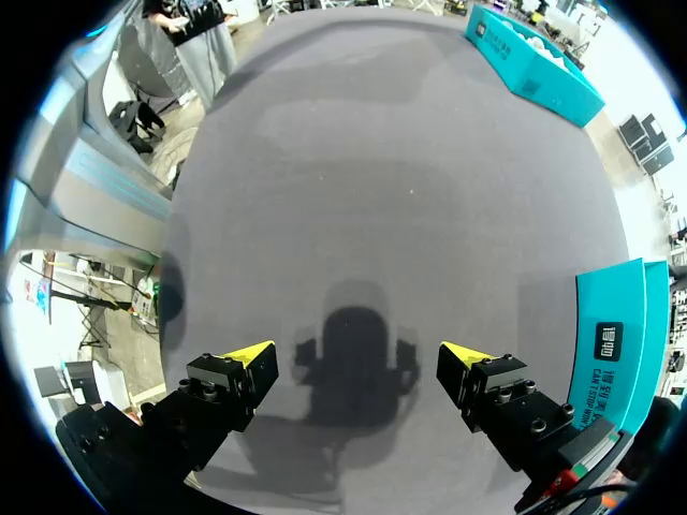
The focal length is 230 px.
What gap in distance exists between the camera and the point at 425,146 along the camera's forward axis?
26.9cm

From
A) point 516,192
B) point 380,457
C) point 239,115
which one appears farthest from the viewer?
point 239,115

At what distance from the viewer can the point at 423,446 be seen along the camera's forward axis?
0.201 m

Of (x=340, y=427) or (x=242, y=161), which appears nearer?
(x=340, y=427)

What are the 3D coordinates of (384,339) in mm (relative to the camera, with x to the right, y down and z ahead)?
(28, 79, 227)

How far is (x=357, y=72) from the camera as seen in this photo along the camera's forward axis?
0.995ft

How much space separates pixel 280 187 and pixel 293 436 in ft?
1.013

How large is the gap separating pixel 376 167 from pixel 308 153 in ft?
0.301

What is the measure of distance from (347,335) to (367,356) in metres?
0.032

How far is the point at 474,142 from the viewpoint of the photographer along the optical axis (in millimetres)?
272

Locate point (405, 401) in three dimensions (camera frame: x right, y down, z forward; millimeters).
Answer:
(52, 153, 214)

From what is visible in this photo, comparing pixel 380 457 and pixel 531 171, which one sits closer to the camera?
pixel 380 457

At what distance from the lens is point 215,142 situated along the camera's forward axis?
0.914 feet

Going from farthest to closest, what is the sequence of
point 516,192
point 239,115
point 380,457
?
point 239,115
point 516,192
point 380,457

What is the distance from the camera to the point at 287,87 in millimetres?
298

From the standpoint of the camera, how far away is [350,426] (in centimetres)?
20.9

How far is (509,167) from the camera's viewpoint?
10.43 inches

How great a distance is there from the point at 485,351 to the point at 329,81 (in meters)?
0.477

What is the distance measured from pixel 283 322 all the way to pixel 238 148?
0.261 meters

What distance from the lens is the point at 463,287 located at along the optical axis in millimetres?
236

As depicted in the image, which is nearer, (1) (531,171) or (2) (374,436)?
(2) (374,436)

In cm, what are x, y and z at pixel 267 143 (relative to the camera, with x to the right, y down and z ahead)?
(-13.1, -17.4, 27.3)

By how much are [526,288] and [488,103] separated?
0.341m
